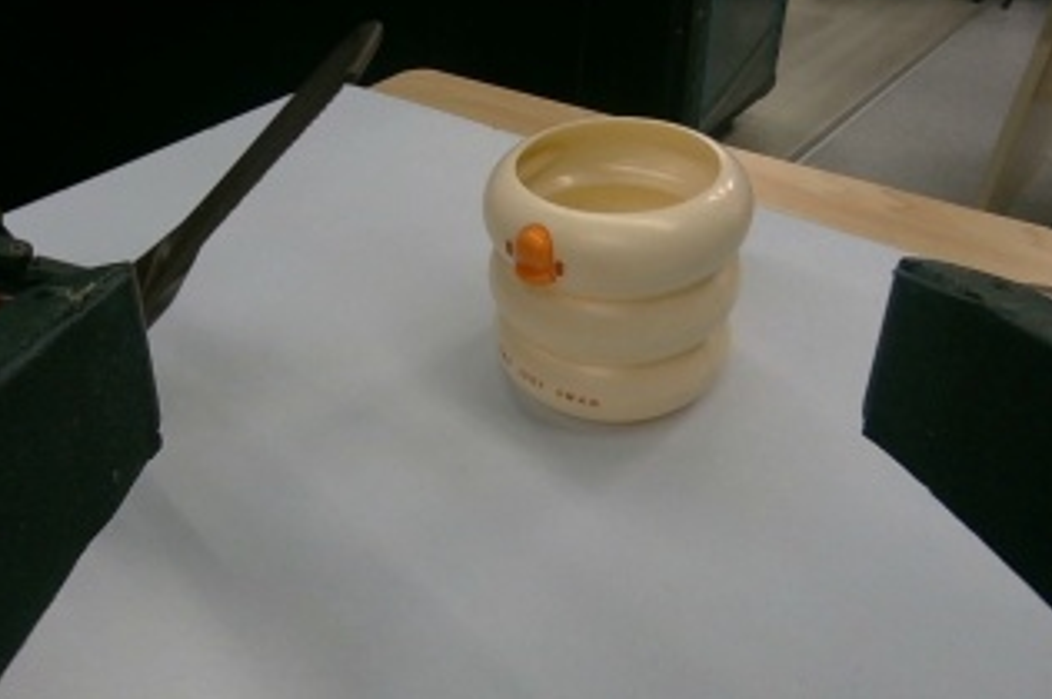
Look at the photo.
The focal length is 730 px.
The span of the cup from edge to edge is 9.5 cm.
